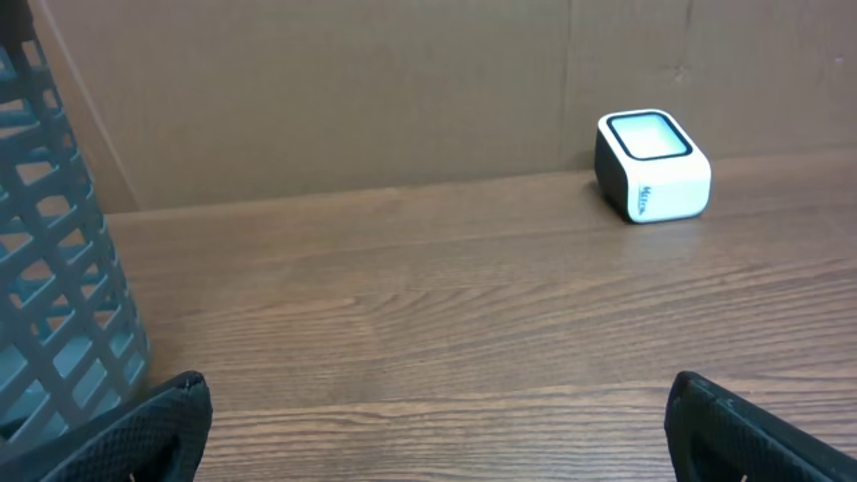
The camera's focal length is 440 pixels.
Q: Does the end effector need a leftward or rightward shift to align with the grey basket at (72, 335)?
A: left
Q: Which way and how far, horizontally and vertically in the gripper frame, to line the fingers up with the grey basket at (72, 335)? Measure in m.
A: left: 0.191, then down: 0.073
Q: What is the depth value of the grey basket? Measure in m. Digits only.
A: 0.230
